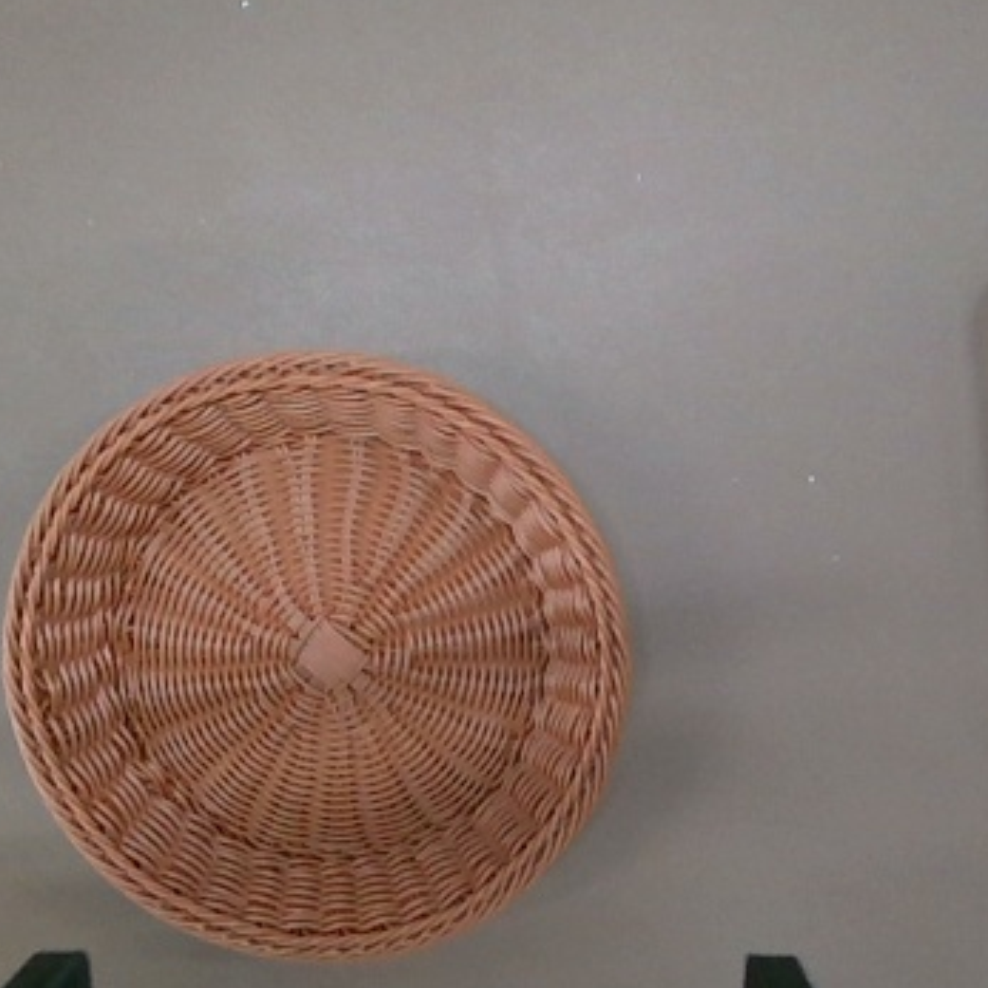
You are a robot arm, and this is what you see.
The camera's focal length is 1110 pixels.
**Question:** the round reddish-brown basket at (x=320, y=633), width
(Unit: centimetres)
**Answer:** 28.9

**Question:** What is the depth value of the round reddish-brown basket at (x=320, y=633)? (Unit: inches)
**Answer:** 21.9

